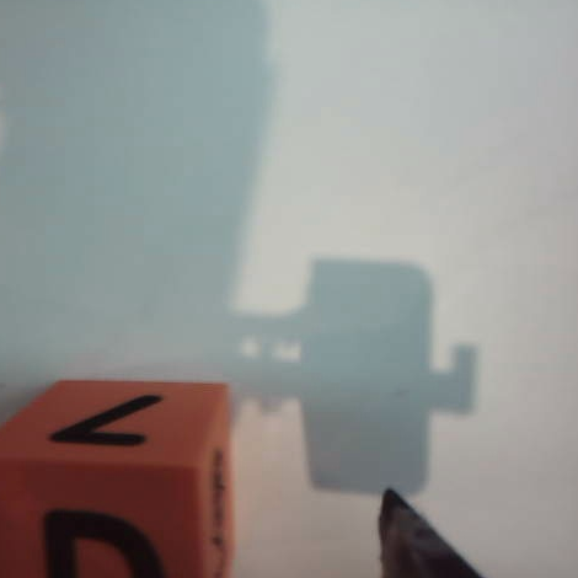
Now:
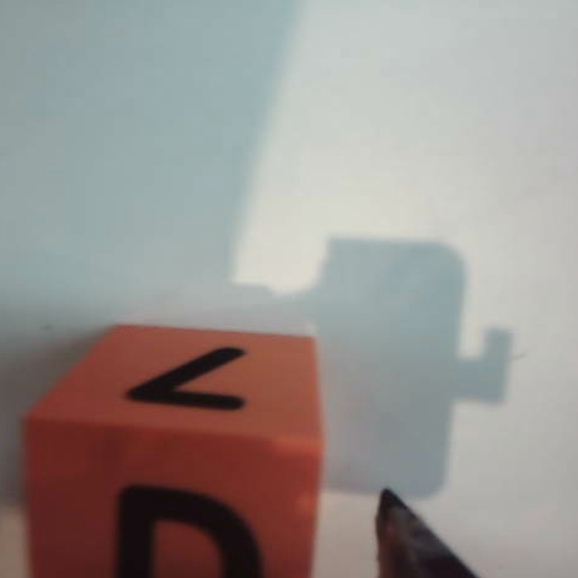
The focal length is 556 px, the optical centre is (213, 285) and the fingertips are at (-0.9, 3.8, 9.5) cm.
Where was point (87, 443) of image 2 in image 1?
[15, 476]
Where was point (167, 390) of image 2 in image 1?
[86, 432]
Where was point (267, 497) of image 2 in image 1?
[161, 516]
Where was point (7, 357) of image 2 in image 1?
out of view
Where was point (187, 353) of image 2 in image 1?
[110, 402]
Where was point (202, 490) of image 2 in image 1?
[109, 512]
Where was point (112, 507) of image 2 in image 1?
[39, 529]
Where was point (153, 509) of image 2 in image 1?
[70, 529]
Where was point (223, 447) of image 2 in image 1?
[121, 475]
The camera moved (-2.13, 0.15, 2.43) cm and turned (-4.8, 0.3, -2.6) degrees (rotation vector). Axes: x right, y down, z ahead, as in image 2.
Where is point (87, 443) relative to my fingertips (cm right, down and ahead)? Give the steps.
Match in image 1: (15, 476)
Lens distortion: small
Without the rotation = (15, 476) rotated by (4.8, -0.3, 2.6) degrees = (9, 417)
Disparity in x = 9 - 87 = -78 px
Pixels from centre = 9 - 213 = -204 px
Depth = (focal length * move right - pixels from centre * move ahead) / disparity = (556 * (-2.13) - (-204) * 2.43) / (-78) = (-1184.28 - (-495.72)) / (-78) = -688.56 / (-78) = 8.8 cm
Right of the camera = (x - centre x) * depth / focal length = (87 - 213) * 8.8 / 556 = -2.0 cm
Down from the camera = (y - centre y) * depth / focal length = (443 - 285) * 8.8 / 556 = 2.5 cm
Offset = (right, down, depth) - fingertips = (-2.0, 2.5, 8.8) - (-0.9, 3.8, 9.5) = (-1.1, -1.3, -0.7) cm
Is that point where the fingertips would close? maybe
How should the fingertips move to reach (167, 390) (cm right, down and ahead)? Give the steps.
Match in image 1: (86, 432)
Lens distortion: small
Without the rotation = (86, 432) rotated by (4.8, -0.3, 2.6) degrees = (80, 377)
Disparity in x = 80 - 167 = -87 px
Pixels from centre = 80 - 213 = -133 px
Depth = (focal length * move right - pixels from centre * move ahead) / disparity = (556 * (-2.13) - (-133) * 2.43) / (-87) = (-1184.28 - (-323.19)) / (-87) = -861.09 / (-87) = 9.9 cm
Right of the camera = (x - centre x) * depth / focal length = (167 - 213) * 9.9 / 556 = -0.8 cm
Down from the camera = (y - centre y) * depth / focal length = (390 - 285) * 9.9 / 556 = 1.9 cm
Offset = (right, down, depth) - fingertips = (-0.8, 1.9, 9.9) - (-0.9, 3.8, 9.5) = (0.1, -1.9, 0.4) cm
Is that point where the fingertips would close? maybe
